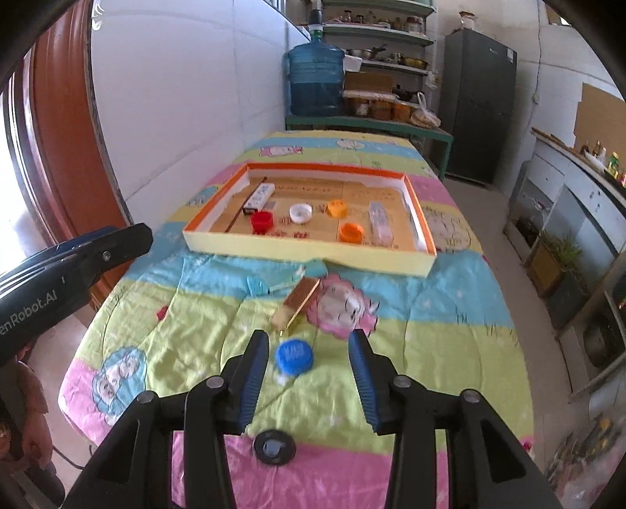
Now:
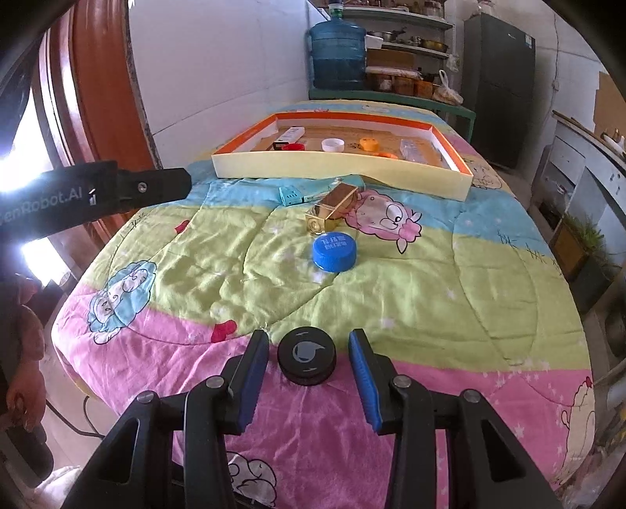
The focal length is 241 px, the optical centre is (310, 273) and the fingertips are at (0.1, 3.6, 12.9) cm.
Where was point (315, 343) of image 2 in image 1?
[279, 441]
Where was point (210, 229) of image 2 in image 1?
[187, 320]
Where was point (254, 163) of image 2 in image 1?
[223, 245]
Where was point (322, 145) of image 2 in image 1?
[290, 214]
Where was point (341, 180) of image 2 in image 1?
[305, 269]
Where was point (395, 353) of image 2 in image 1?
[342, 443]
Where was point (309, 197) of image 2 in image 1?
[274, 289]
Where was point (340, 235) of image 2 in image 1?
[300, 342]
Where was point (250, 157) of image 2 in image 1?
[220, 239]
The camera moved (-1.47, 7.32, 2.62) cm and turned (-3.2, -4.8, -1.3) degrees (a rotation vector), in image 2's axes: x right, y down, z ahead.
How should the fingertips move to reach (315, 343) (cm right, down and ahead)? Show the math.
In image 1: (279, 441)
Lens distortion: too large to triangulate
Depth ≈ 11.7 cm
Right of the camera = (x - centre x) * depth / focal length = (315 - 310) * 11.7 / 241 = 0.2 cm
Down from the camera = (y - centre y) * depth / focal length = (343 - 273) * 11.7 / 241 = 3.4 cm
From the fingertips = (right, down, depth) - fingertips = (0.2, 3.4, 11.7) - (0.1, 3.6, 12.9) = (0.1, -0.2, -1.2) cm
Would the fingertips close on that exact spot? yes
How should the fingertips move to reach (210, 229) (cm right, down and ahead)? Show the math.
In image 1: (187, 320)
Lens distortion: too large to triangulate
Depth ≈ 20.6 cm
Right of the camera ≈ -9.2 cm
Down from the camera ≈ -4.1 cm
From the fingertips = (right, down, depth) - fingertips = (-9.2, -4.1, 20.6) - (0.1, 3.6, 12.9) = (-9.3, -7.7, 7.7) cm
Would the fingertips close on that exact spot? no
